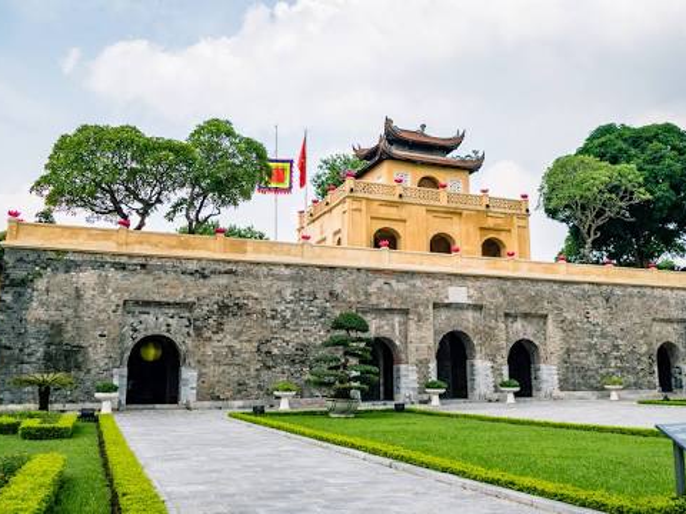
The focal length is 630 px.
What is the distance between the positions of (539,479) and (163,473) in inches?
178

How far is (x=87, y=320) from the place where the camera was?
19692 mm

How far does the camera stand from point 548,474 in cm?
725

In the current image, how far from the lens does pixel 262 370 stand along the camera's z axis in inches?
832

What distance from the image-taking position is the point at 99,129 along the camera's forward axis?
85.9ft

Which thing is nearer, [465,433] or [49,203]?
[465,433]

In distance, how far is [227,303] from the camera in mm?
21300

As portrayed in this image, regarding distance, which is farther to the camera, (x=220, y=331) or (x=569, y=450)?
(x=220, y=331)

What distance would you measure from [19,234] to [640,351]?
78.8 ft

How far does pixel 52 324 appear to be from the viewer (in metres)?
19.4

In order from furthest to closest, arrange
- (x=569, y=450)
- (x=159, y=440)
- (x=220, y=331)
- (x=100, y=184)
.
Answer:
(x=100, y=184) > (x=220, y=331) > (x=159, y=440) > (x=569, y=450)

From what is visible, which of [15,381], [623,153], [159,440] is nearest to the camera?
[159,440]

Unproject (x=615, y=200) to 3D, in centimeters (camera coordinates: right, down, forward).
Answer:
(1415, -293, 3231)

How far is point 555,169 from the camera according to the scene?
33.1 m

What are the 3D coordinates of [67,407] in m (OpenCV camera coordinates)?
(-7.97, 4.38, 18.75)

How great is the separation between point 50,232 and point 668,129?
1332 inches

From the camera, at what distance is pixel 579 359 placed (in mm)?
25363

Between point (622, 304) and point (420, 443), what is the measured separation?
19522mm

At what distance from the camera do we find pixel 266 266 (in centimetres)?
2206

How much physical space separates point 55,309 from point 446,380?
14530mm

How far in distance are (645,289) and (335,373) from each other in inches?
660

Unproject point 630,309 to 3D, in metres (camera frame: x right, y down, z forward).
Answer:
(12.44, 2.25, 26.82)

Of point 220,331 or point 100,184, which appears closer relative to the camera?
point 220,331
